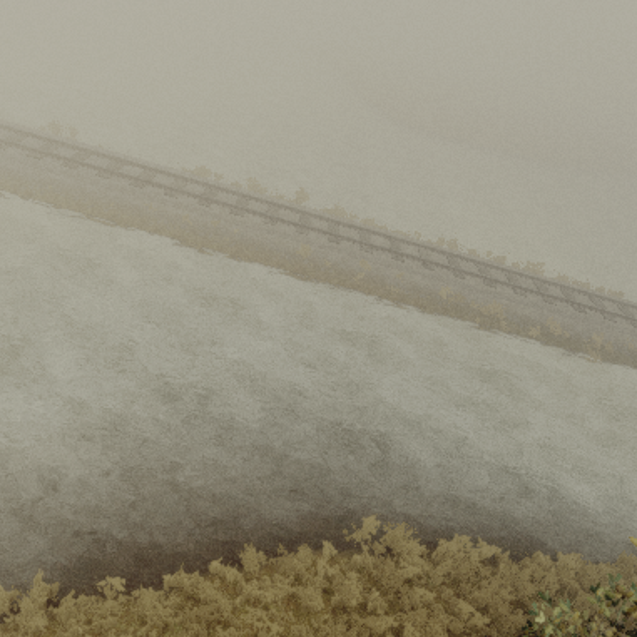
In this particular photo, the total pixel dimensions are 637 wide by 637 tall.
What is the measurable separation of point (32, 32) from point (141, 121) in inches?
789

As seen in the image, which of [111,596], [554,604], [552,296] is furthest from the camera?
[552,296]

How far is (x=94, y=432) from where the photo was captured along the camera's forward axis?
12.2 m

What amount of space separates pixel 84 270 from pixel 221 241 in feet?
18.2

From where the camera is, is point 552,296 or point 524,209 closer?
point 552,296

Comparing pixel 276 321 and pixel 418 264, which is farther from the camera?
pixel 418 264

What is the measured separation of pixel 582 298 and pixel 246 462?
19719mm

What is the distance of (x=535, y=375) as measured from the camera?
2062cm

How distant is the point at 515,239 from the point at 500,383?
16755mm

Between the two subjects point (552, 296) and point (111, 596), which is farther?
point (552, 296)

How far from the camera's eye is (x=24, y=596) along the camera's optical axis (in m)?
8.01

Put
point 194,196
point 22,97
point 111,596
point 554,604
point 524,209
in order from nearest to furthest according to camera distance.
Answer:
point 111,596 → point 554,604 → point 194,196 → point 22,97 → point 524,209

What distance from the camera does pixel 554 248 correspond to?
113ft

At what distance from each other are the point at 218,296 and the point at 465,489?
1017 cm

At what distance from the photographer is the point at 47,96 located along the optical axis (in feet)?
103

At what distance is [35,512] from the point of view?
10.0 meters

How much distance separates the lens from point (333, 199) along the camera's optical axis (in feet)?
98.7

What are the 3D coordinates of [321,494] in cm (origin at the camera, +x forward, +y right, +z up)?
(1259, 6, -424)

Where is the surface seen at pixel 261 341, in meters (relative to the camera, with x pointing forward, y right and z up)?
(17.16, -1.87, -0.79)

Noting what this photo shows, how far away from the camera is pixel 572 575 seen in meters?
12.1
